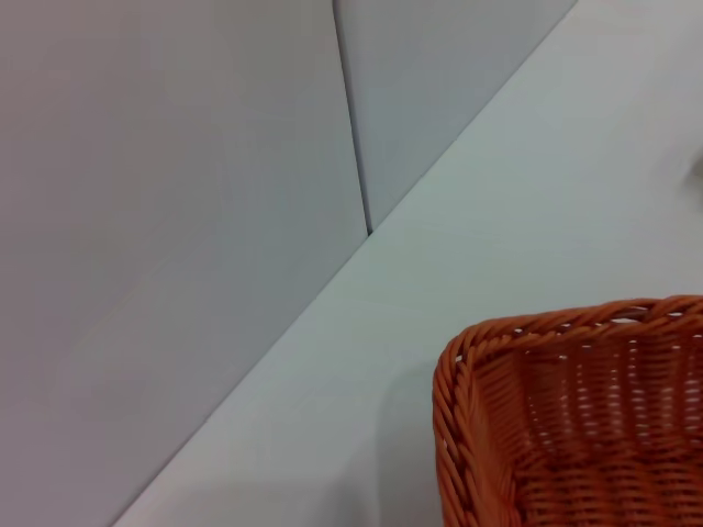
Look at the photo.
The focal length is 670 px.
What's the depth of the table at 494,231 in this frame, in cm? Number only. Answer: 45.3
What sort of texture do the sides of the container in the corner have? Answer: A woven, wicker-like texture
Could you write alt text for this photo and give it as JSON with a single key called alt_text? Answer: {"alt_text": "Corner of a reddish-orange woven basket on a white surface next to pale grey panels"}
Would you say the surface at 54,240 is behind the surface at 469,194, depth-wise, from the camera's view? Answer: No
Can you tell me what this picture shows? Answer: An empty-looking reddish-orange woven basket sits partly in view on a plain white surface, beside pale grey upright panels with a narrow seam between them.
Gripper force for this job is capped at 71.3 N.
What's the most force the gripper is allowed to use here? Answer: 71.3 N
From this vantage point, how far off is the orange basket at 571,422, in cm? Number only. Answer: 35.1
